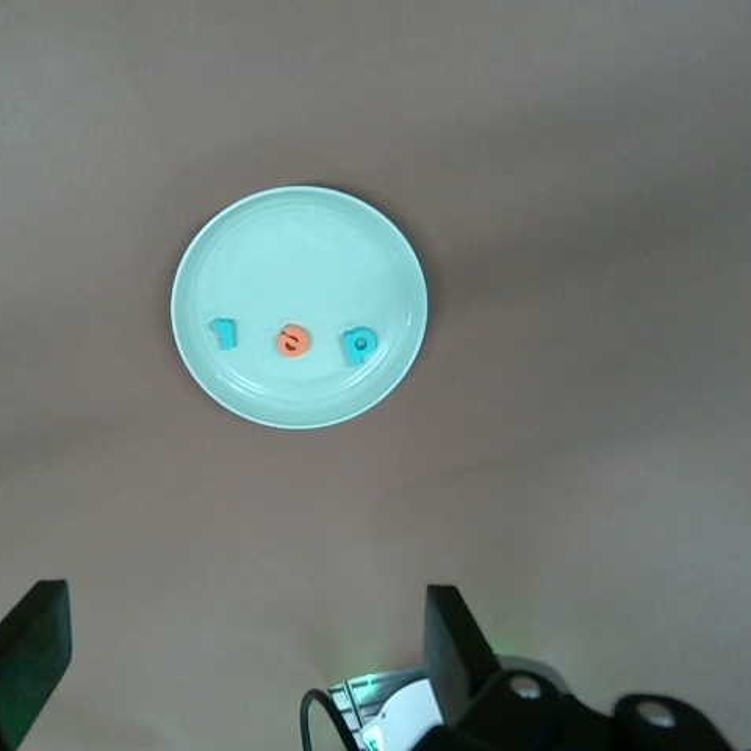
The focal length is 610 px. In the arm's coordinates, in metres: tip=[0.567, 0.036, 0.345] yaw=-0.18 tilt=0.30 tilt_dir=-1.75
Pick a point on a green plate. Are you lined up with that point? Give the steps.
Green plate: at (290, 249)
Going straight down, the gripper lands at: (273, 278)
Offset right in the image ≈ 0.014 m
Offset up in the image ≈ 0.024 m
Image right, in the arm's axes = (cos(yaw), sin(yaw)) = (cos(-0.18), sin(-0.18)) = (0.984, -0.179)
Image up, in the arm's axes = (-sin(yaw), cos(yaw)) = (0.179, 0.984)
Move = offset right * image right + offset up * image up = 0.014 * (0.984, -0.179) + 0.024 * (0.179, 0.984) = (0.018, 0.021) m
Goal = tip + move = (0.567, 0.036) + (0.018, 0.021) = (0.585, 0.057) m
Length of the move = sqrt(0.018^2 + 0.021^2) = 0.028 m
Lined up (within 0.02 m)? 0.028 >= 0.02, so no
